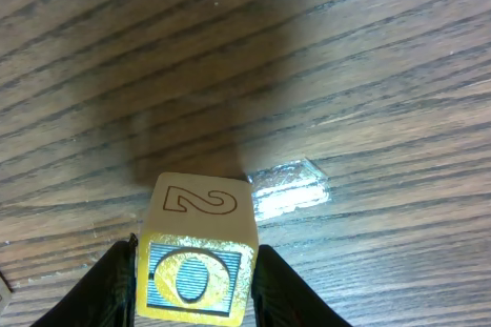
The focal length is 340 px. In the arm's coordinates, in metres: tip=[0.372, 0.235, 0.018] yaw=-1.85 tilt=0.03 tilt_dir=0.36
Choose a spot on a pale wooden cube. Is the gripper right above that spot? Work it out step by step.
Pale wooden cube: at (199, 238)
Going straight down, the gripper lands at: (201, 261)
Gap right in the picture ≈ 0.000 m
Gap up in the picture ≈ 0.011 m
Picture right, in the arm's axes = (cos(yaw), sin(yaw)) = (cos(-1.85), sin(-1.85)) = (-0.276, -0.961)
Picture up, in the arm's axes = (-sin(yaw), cos(yaw)) = (0.961, -0.276)
Move = gap right × picture right + gap up × picture up = 0.000 × (-0.276, -0.961) + 0.011 × (0.961, -0.276) = (0.011, -0.003) m
New position = tip + move = (0.372, 0.235) + (0.011, -0.003) = (0.383, 0.232) m
Length of the move = √(0.011² + (-0.003)²) = 0.011 m
Lined up (within 0.02 m)? 0.011 < 0.02, so yes
